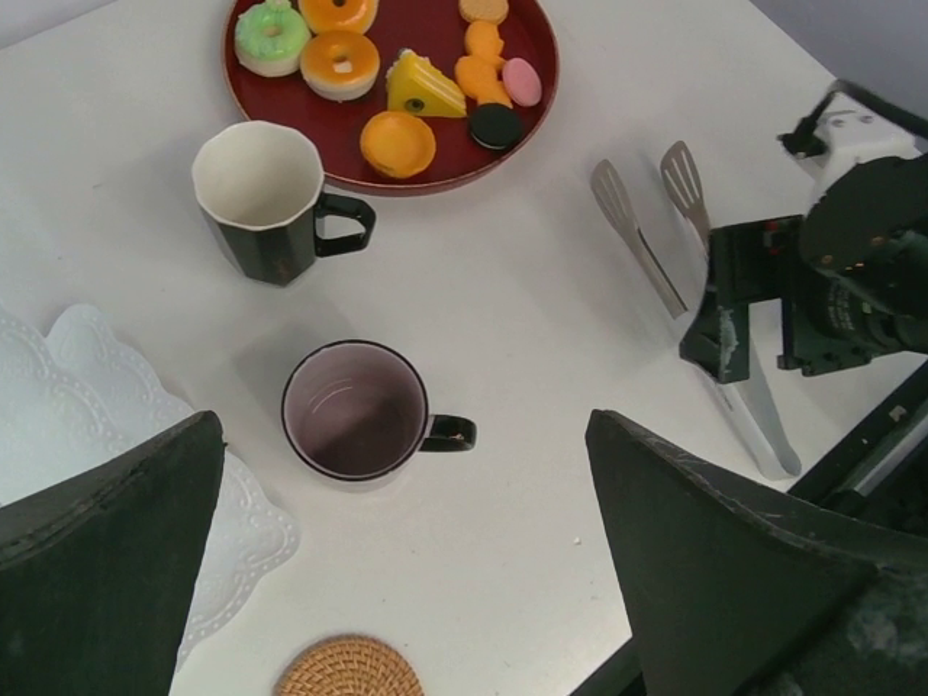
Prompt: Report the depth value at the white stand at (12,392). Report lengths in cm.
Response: 31.8

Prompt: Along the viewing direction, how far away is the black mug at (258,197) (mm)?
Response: 439

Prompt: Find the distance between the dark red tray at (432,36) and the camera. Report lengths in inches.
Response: 23.3

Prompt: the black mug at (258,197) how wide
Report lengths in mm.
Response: 79

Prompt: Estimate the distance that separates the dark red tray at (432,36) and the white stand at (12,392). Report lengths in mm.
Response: 479

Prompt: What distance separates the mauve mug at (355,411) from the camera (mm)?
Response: 450

